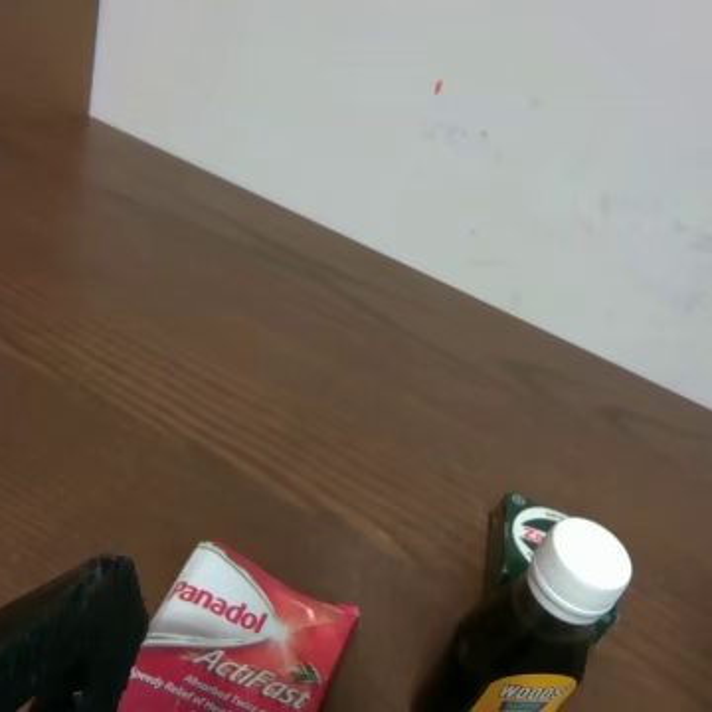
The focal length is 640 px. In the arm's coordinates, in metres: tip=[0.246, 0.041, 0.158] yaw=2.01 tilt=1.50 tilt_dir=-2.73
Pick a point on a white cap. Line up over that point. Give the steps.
White cap: pixel (582, 570)
Spot straight below the gripper: below the image
Offset right in the image ≈ 0.076 m
Offset up in the image ≈ 0.076 m
Image right, in the arm's axes = (cos(yaw), sin(yaw)) = (cos(2.01), sin(2.01)) = (-0.425, 0.905)
Image up, in the arm's axes = (-sin(yaw), cos(yaw)) = (-0.905, -0.425)
Move = offset right × image right + offset up × image up = 0.076 × (-0.425, 0.905) + 0.076 × (-0.905, -0.425) = (-0.101, 0.036) m
Target = tip + move = (0.246, 0.041) + (-0.101, 0.036) = (0.145, 0.077) m
Length of the move = √((-0.101)² + 0.036²) = 0.107 m
Already lined up (within 0.02 m)? 0.107 ≥ 0.02, so no
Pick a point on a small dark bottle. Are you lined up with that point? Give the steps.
Small dark bottle: pixel (513, 663)
Spot straight below the gripper: below the image
Offset right in the image ≈ 0.070 m
Offset up in the image ≈ 0.070 m
Image right, in the arm's axes = (cos(yaw), sin(yaw)) = (cos(2.01), sin(2.01)) = (-0.425, 0.905)
Image up, in the arm's axes = (-sin(yaw), cos(yaw)) = (-0.905, -0.425)
Move = offset right × image right + offset up × image up = 0.070 × (-0.425, 0.905) + 0.070 × (-0.905, -0.425) = (-0.093, 0.034) m
Target = tip + move = (0.246, 0.041) + (-0.093, 0.034) = (0.153, 0.075) m
Length of the move = √((-0.093)² + 0.034²) = 0.099 m
Lined up (within 0.02 m)? 0.099 ≥ 0.02, so no
